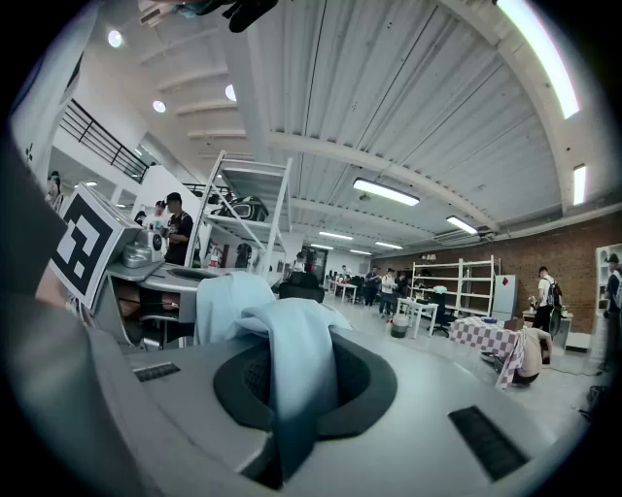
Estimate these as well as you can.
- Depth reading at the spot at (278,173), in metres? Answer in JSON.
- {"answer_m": 1.07}
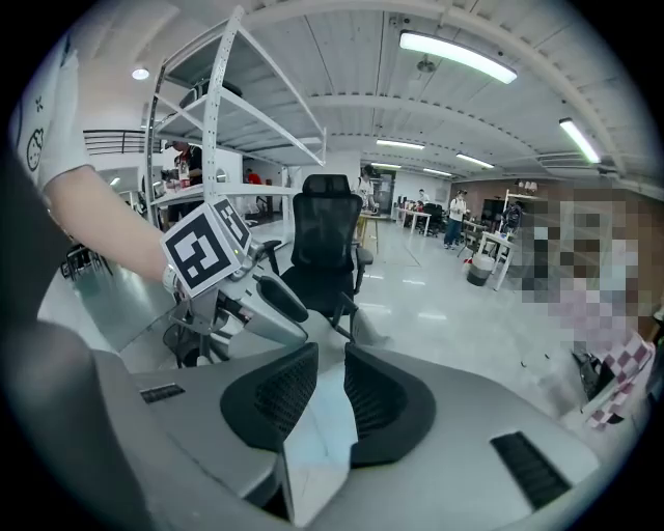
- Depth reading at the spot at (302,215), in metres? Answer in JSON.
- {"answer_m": 1.14}
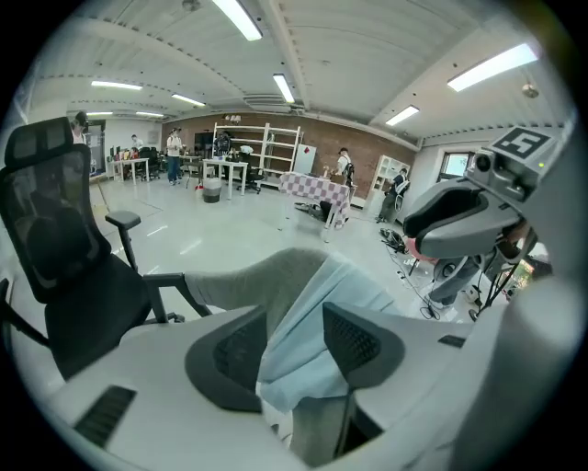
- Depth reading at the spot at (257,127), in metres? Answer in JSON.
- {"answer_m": 3.57}
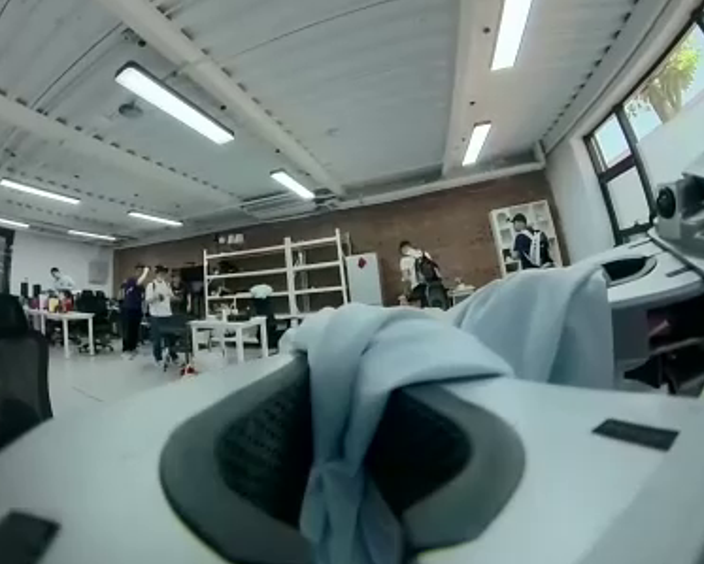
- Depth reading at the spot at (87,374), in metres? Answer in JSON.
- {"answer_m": 3.12}
